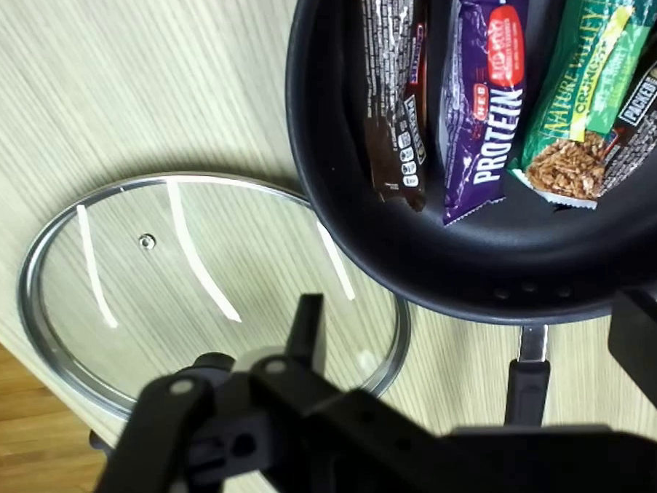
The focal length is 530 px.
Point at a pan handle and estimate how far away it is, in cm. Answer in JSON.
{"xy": [528, 392], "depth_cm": 36.9}
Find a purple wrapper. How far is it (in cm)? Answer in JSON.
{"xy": [484, 105], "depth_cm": 27.0}
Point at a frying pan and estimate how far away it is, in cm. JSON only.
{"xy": [423, 265], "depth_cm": 32.7}
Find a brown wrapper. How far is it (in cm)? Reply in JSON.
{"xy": [655, 93], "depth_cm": 27.3}
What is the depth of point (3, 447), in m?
1.85
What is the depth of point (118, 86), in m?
0.30
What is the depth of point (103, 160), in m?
0.33
